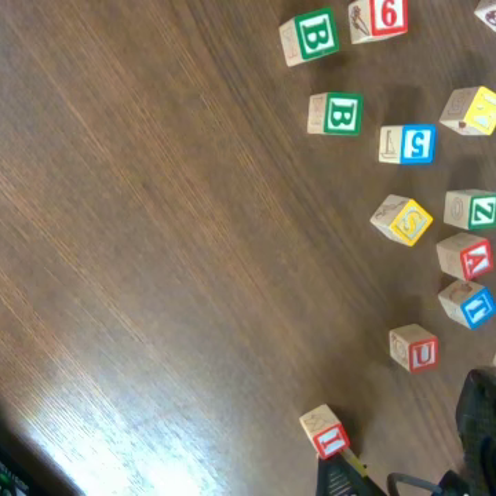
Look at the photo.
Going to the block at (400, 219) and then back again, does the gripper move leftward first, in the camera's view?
No
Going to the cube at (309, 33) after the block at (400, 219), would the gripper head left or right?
Left
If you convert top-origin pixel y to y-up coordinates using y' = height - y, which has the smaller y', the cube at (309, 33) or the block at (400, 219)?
The block
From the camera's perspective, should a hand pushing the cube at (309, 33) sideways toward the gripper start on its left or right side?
Right
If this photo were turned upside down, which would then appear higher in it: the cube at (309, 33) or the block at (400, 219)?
The block
